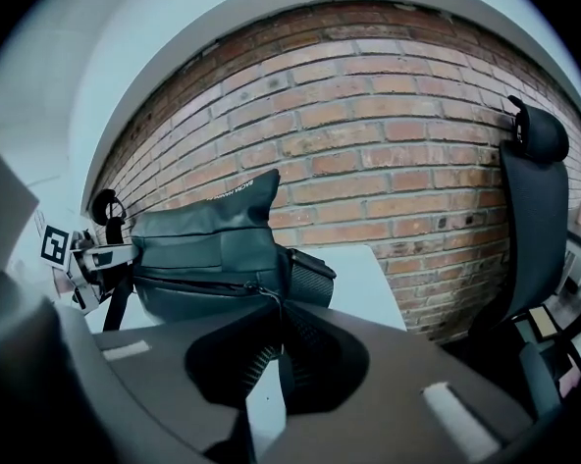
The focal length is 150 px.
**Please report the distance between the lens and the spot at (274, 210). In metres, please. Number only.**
0.393

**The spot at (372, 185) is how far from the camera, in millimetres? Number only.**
312

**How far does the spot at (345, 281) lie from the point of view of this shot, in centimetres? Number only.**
27.0

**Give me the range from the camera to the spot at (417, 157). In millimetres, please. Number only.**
259

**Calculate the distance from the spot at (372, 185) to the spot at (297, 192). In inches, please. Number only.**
7.1

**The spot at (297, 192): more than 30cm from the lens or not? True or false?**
True.

